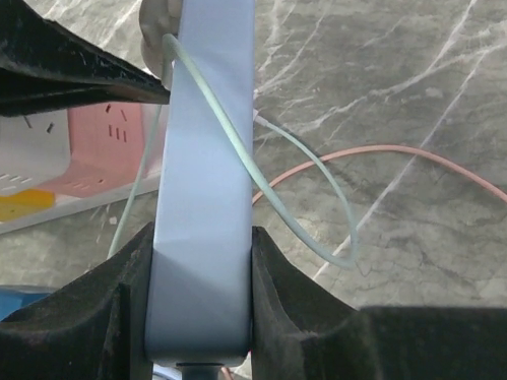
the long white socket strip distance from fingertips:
42 millimeters
